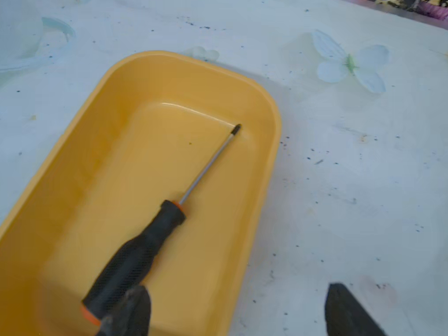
* **fingertips to the screwdriver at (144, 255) along approach axis:** 10.4 centimeters
* **the screwdriver L-R distance from jaws:** 7.2 centimeters to the left
